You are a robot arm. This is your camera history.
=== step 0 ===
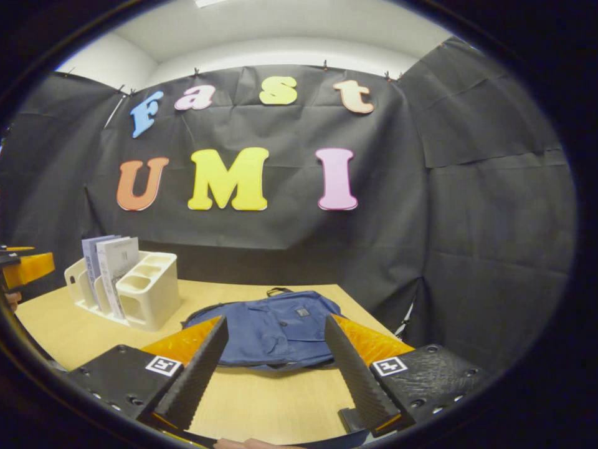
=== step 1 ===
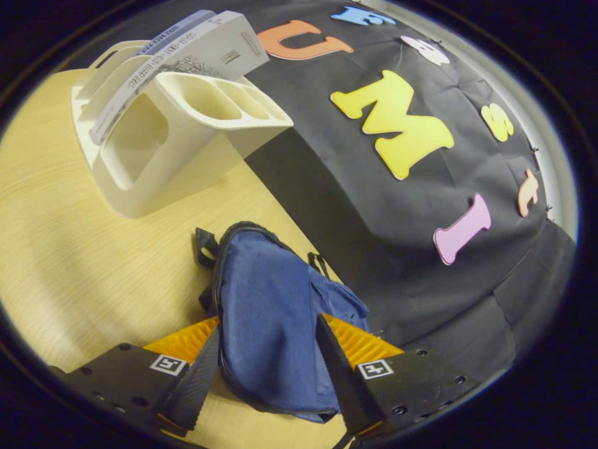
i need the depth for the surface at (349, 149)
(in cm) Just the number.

56.1

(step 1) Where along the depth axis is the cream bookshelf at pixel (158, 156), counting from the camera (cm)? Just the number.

12.7

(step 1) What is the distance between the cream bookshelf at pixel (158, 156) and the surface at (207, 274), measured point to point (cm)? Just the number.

15.6

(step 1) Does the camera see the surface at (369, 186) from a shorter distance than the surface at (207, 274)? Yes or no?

no

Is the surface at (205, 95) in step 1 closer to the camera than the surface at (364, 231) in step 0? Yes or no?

yes

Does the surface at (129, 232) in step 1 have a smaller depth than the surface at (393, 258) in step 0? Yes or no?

yes

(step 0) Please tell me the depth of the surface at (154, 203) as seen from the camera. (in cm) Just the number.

78.1

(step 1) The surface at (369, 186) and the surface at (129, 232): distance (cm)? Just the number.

58.9

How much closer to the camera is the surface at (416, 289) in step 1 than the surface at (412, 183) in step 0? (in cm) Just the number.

17.4

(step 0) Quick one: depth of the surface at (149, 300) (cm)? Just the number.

33.5

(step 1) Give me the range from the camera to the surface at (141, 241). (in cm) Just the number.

15.9

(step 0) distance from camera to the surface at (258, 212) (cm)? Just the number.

82.3

